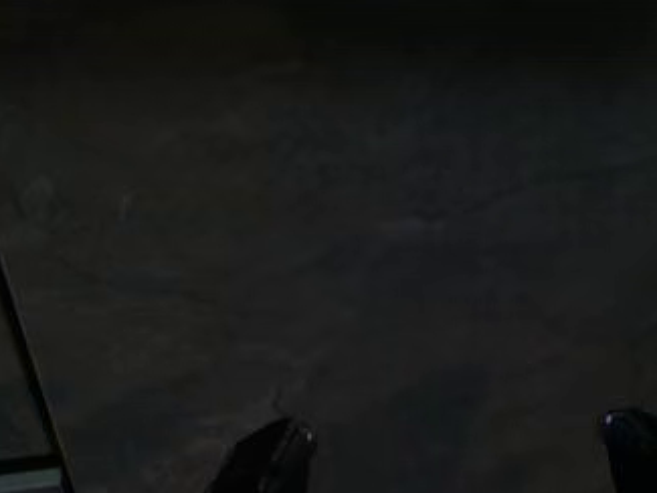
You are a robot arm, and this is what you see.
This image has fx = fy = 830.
Point 360,281 vs point 374,69: how much deeper into the scene is the first? Reply in plain English.
Answer:
It's 0.030m deeper.
